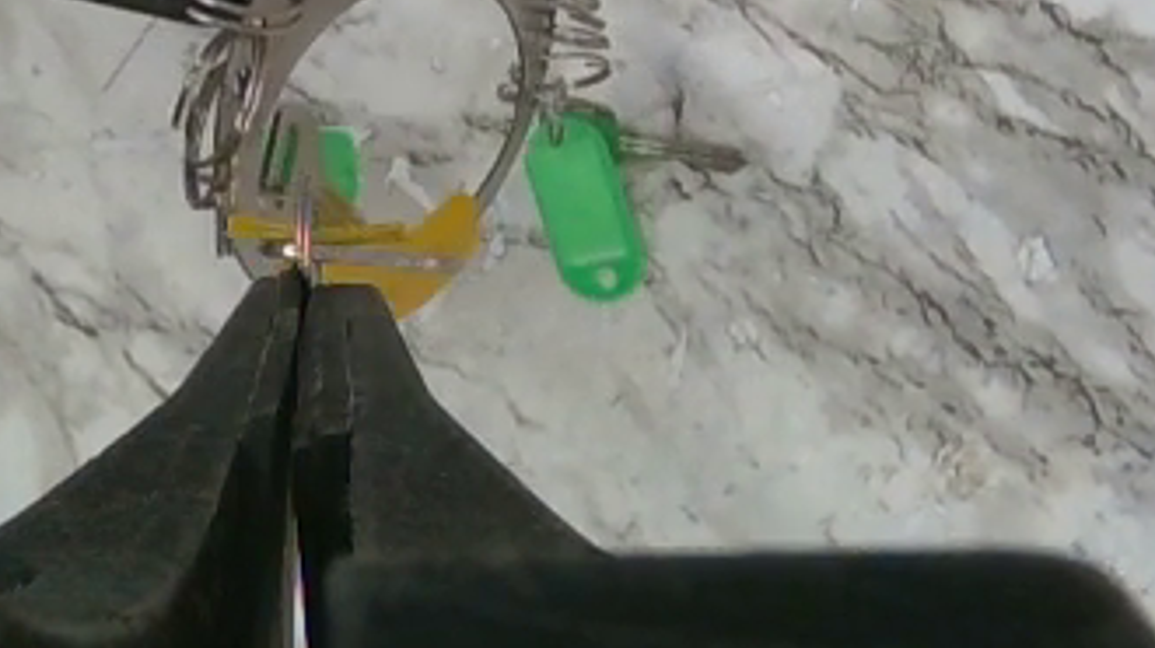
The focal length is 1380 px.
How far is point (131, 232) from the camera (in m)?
0.415
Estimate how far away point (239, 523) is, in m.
0.085
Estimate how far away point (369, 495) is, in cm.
8.6
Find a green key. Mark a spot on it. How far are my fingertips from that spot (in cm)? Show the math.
Where the fingertips would meet: pixel (310, 302), depth ≈ 14.9 cm
Green key: pixel (572, 176), depth ≈ 33.1 cm
Forward = object depth - fingertip depth = 33.1 - 14.9 = 18.2 cm
Right of the fingertips ≈ 5.4 cm
Down from the fingertips ≈ -0.8 cm
Straight-line distance = sqrt(forward^2 + right^2 + down^2) = sqrt(18.2^2 + 5.4^2 + (-0.8)^2) = 19.0 cm
